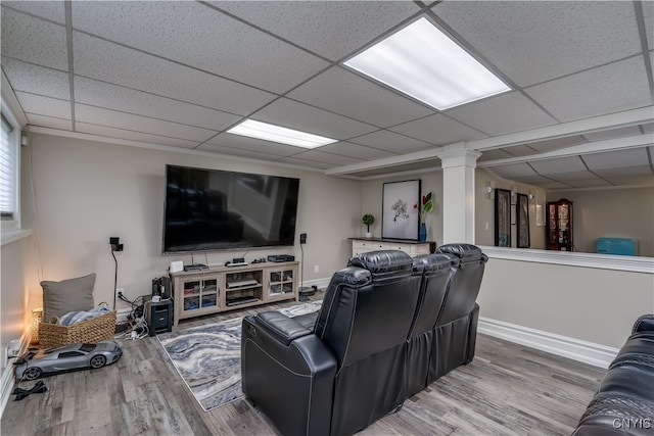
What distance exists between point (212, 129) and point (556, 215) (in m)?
7.97

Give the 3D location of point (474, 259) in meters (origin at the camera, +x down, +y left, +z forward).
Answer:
(0.34, -1.21, 2.41)

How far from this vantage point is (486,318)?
11.6 ft

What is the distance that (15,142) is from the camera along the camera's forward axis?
2865mm

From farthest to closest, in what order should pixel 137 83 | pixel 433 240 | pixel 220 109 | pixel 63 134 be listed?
pixel 433 240
pixel 63 134
pixel 220 109
pixel 137 83

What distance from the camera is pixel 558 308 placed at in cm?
307

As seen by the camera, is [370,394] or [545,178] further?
[545,178]

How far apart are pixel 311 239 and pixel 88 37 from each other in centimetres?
425

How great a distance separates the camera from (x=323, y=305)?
1686 millimetres

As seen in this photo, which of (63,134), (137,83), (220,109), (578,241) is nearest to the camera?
(137,83)

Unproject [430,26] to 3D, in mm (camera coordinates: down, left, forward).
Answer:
(-959, -518, 1470)

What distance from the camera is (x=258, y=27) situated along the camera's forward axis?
57.5 inches

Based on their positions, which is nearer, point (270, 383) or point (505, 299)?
point (270, 383)

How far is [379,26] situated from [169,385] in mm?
2839

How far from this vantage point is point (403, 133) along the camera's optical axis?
10.4 feet

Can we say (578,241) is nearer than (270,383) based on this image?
No

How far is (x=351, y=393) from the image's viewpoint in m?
1.70

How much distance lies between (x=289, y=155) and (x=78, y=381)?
3.37 m

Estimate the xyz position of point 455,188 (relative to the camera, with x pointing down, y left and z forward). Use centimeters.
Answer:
(-37, -158, 363)

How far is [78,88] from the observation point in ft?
7.09

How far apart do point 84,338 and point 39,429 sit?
1.13 meters

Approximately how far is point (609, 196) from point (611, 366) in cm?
730

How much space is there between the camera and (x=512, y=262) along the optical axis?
3.41 m
